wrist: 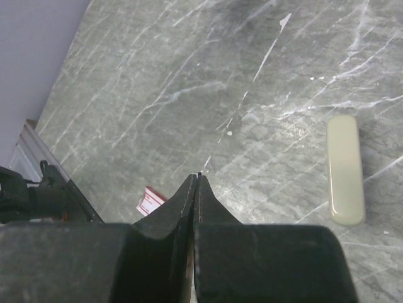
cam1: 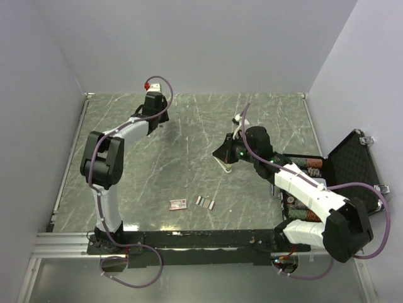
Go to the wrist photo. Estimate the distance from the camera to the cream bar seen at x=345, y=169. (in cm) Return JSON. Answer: {"answer_cm": 22.2}
